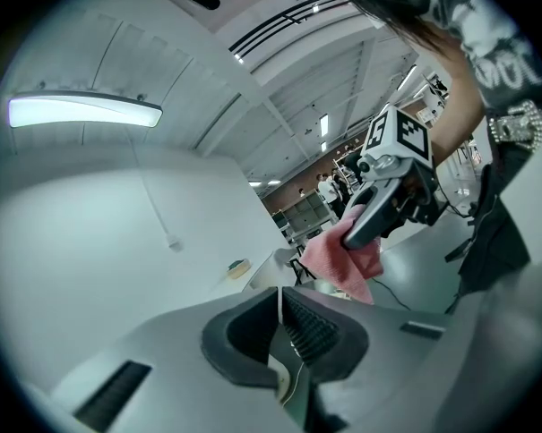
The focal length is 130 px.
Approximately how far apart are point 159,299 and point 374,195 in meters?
1.294

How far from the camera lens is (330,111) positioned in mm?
2637

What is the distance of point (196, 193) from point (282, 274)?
173.2 cm

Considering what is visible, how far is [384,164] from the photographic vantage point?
13.8 centimetres

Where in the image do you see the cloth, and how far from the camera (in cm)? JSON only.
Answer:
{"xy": [346, 260], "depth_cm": 14.9}

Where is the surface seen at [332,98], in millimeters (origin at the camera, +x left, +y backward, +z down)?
(-1378, -2342, -2710)

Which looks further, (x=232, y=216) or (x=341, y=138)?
(x=341, y=138)

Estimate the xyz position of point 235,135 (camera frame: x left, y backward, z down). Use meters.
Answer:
(0.666, -2.248, -1.494)

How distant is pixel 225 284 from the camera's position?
1.079m

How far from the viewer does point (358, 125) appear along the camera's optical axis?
4097mm

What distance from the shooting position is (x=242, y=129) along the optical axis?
2186 millimetres

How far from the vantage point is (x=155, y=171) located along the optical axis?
1202mm

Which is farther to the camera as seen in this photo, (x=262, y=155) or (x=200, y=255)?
(x=262, y=155)

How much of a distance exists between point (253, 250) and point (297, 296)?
1.893 m

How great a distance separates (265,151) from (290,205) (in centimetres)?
163.2

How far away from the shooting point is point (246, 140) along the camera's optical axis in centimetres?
254.3

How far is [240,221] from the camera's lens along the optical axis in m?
2.015
